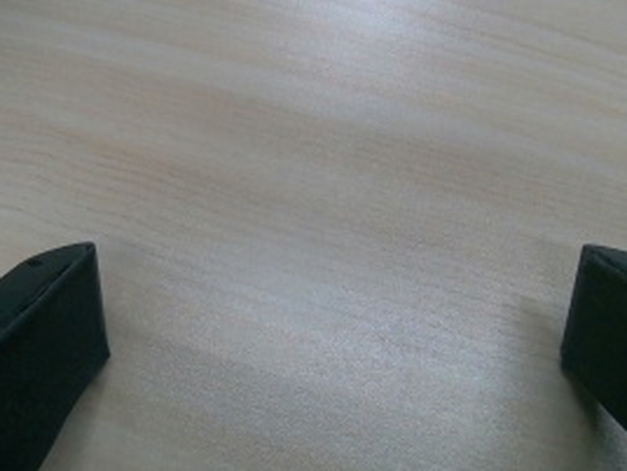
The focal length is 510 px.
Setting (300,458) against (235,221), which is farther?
(235,221)

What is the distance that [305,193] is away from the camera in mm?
120

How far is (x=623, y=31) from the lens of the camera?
0.149 meters

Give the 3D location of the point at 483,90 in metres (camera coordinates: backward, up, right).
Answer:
(-0.136, 0.038, 0.044)

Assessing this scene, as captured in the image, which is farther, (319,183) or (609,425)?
(319,183)

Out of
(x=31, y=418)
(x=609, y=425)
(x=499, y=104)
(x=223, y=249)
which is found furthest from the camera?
(x=499, y=104)

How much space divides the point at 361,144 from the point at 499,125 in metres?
0.036

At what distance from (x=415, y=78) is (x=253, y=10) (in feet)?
0.166

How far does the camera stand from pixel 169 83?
13.2 cm

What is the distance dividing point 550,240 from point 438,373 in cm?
4.2

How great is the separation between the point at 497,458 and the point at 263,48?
113 millimetres

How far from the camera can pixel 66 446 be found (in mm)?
93

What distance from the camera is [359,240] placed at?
0.378 ft

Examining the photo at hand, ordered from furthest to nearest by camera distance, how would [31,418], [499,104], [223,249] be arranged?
1. [499,104]
2. [223,249]
3. [31,418]

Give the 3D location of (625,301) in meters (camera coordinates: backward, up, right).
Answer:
(-0.076, -0.010, 0.045)

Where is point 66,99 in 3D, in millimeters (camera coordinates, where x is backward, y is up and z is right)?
(-129, 35, -64)

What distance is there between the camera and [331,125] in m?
0.129

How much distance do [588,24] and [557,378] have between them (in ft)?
0.342

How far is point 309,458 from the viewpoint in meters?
0.095

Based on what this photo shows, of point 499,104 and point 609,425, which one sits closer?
point 609,425

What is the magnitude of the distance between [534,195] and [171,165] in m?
0.087

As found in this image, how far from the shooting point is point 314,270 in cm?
11.1

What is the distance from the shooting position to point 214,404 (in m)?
0.098
